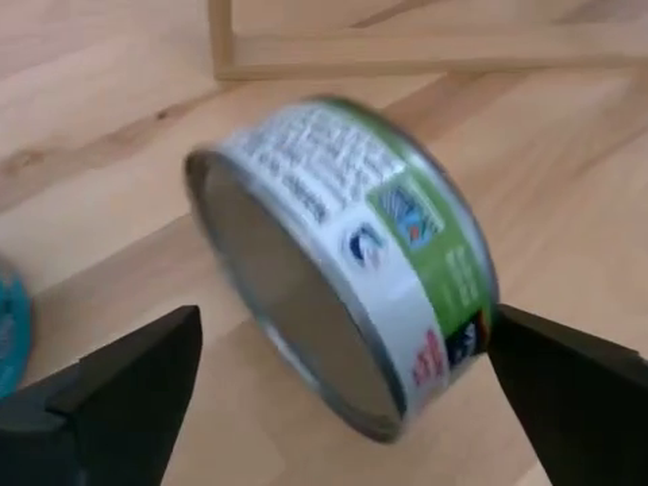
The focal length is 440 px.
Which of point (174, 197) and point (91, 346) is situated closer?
point (91, 346)

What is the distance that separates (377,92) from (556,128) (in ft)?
0.279

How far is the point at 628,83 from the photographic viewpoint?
0.733 ft

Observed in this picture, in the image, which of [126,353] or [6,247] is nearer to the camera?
[126,353]

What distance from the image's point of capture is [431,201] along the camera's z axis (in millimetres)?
89

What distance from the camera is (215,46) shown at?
17.9 cm

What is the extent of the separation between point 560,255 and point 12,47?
0.821 ft

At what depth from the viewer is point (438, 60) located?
8.16 inches

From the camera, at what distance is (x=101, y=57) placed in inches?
7.44

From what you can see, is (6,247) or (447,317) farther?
(6,247)

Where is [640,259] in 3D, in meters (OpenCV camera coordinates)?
(0.131, 0.007, 0.186)

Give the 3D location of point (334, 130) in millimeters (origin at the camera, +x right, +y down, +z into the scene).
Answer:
(2, -24, 94)

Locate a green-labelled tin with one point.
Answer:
[348, 257]

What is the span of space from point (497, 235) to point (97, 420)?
0.529 ft

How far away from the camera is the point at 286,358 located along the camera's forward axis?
15.0 centimetres

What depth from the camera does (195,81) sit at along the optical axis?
19.0cm

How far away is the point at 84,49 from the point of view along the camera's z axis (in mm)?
189

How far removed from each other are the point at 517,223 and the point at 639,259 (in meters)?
0.053
